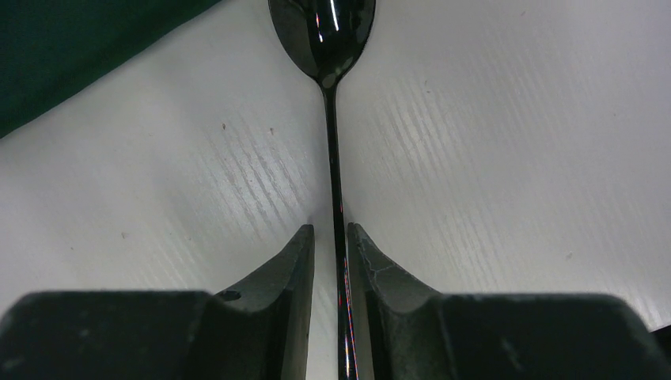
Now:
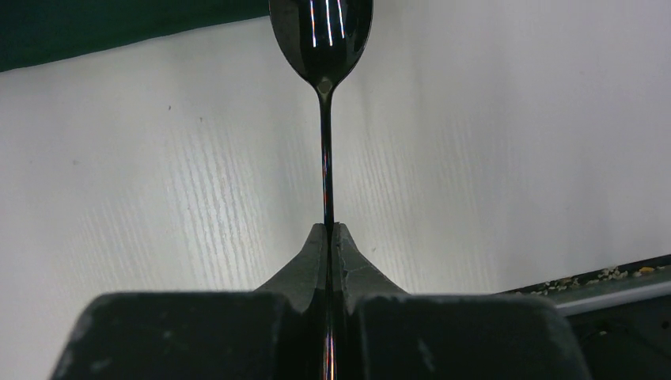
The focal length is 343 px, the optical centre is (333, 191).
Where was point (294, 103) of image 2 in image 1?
[404, 66]
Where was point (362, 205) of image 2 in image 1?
[540, 195]
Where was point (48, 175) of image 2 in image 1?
[98, 260]
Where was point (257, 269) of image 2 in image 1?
hidden
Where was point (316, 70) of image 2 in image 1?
moved
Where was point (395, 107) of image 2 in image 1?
[568, 25]
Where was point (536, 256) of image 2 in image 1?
out of view
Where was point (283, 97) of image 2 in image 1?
[385, 63]
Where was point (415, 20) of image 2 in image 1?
out of view
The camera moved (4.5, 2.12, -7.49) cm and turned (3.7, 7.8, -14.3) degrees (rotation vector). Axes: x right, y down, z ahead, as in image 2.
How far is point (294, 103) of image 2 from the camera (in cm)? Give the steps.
Same point in image 1: (404, 66)
Lens distortion: small
Corrected for the turn = (404, 66) rotated by (-3.7, -7.8, 14.3) degrees = (380, 108)
Parallax in x = 380 - 294 = 86 px
Pixels from centre = 380 - 333 = 47 px
Depth = (focal length * move right - pixels from centre * move ahead) / parallax = (343 * 4.5 - 47 * (-7.49)) / 86 = (1543.5 - (-352.03)) / 86 = 1895.53 / 86 = 22.0 cm
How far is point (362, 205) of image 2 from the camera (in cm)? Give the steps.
Same point in image 1: (540, 195)
Lens distortion: small
Corrected for the turn = (540, 195) rotated by (-3.7, -7.8, 14.3) degrees = (473, 258)
Parallax in x = 473 - 362 = 111 px
Pixels from centre = 473 - 333 = 140 px
Depth = (focal length * move right - pixels from centre * move ahead) / parallax = (343 * 4.5 - 140 * (-7.49)) / 111 = (1543.5 - (-1048.6)) / 111 = 2592.1 / 111 = 23.4 cm
